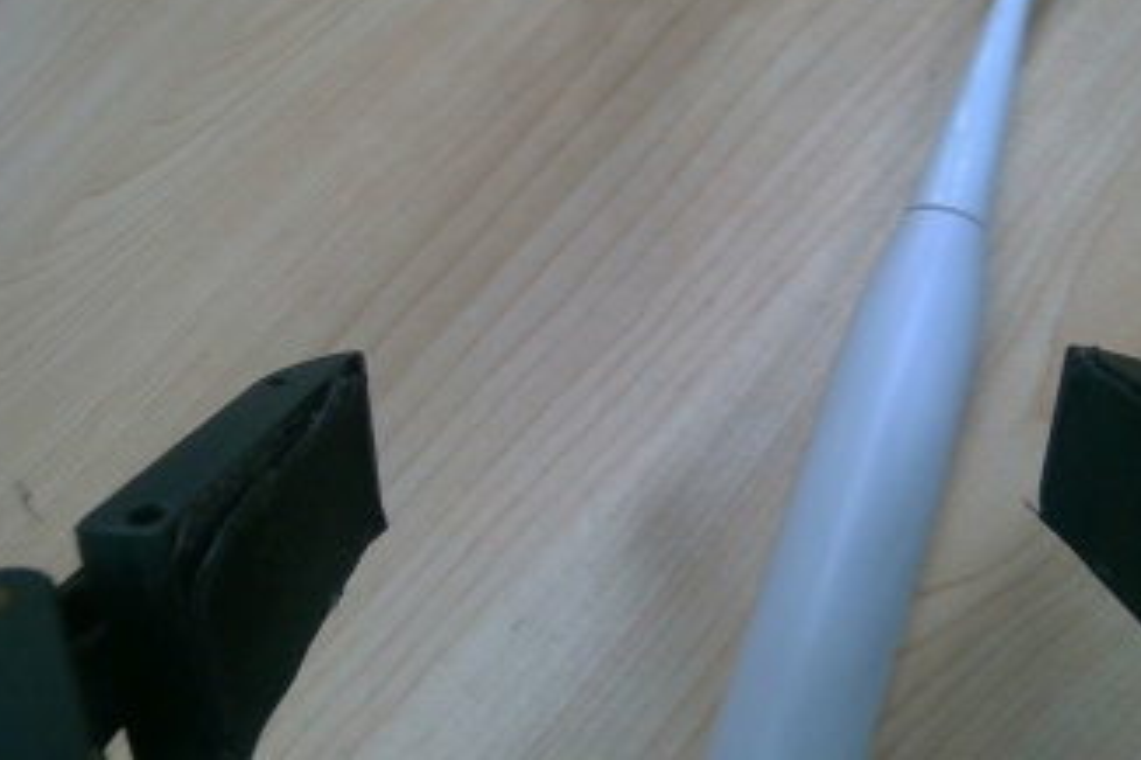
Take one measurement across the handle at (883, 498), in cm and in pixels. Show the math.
True span ≈ 2.3 cm
Edges: (802, 473), (932, 514)
Span in the image = √((932 - 802)² + (514 - 473)²) = 136 px
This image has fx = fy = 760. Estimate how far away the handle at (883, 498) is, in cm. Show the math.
Depth = focal length × true span / span in the image = 760 × 2.3 / 136 = 12.9 cm
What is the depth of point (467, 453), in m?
0.173
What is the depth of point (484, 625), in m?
0.162
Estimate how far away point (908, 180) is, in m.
0.163
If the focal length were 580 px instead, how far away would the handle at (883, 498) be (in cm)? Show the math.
Depth = focal length × true span / span in the image = 580 × 2.3 / 136 = 9.8 cm
